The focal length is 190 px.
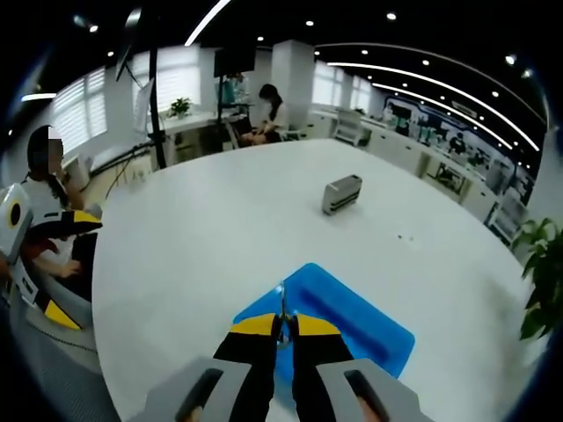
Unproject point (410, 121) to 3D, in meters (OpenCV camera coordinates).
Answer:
(3.268, -2.651, 3.434)

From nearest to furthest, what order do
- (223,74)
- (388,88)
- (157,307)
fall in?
(157,307) < (223,74) < (388,88)

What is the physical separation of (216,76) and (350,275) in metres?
1.942

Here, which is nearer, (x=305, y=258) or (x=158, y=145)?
(x=305, y=258)

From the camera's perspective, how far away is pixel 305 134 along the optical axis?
3.005 m

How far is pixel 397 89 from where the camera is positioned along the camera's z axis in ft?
12.083

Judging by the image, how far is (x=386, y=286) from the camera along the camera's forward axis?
25.9 centimetres

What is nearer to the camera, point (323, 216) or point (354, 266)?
point (354, 266)

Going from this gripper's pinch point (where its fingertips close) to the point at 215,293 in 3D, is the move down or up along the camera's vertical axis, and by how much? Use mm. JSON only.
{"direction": "down", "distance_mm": 34}

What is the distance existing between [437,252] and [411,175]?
54.4cm

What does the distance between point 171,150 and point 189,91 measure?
218.3cm

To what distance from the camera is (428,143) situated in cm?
327.4

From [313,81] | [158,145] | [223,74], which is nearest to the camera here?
[158,145]

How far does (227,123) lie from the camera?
1808 millimetres

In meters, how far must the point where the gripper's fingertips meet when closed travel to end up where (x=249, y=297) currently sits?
0.128

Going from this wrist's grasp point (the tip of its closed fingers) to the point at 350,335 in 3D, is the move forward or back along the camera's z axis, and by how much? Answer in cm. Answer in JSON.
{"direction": "forward", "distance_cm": 7.0}

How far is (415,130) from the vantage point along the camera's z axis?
342.7cm

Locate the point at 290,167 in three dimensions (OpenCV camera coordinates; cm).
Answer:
(2.3, -18.7, 59.2)

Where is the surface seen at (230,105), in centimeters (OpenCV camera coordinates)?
(-47.6, -106.2, 136.1)

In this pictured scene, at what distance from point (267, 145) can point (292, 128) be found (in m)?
1.561

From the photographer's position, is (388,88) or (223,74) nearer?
(223,74)

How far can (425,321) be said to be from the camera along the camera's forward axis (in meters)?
0.202

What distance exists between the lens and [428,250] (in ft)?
1.076

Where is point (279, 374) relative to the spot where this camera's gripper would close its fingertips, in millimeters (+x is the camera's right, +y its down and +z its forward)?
(-9, 106, 32)

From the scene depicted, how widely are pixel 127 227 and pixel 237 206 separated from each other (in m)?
0.272

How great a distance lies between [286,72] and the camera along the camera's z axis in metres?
2.741

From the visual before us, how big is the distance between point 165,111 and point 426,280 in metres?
3.970
